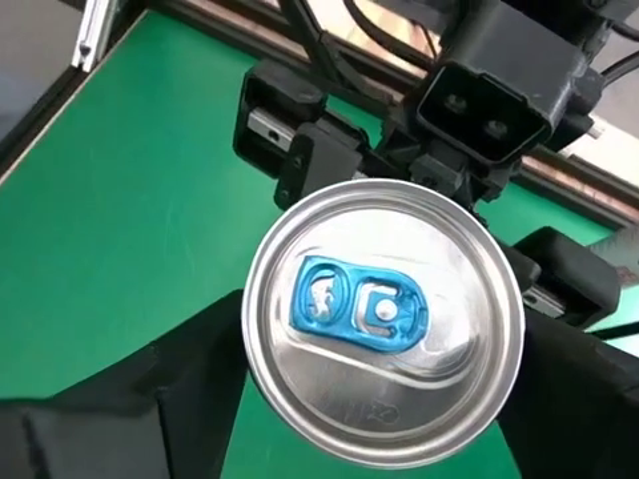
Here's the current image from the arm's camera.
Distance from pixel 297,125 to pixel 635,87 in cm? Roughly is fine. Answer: About 248cm.
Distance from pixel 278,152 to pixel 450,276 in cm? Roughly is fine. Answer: About 14cm.
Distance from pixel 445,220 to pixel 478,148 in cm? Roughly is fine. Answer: About 10cm.
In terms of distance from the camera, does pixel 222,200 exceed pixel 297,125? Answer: Yes.
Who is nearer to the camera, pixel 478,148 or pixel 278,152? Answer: Pixel 478,148.
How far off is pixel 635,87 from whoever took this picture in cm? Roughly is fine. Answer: About 202cm.
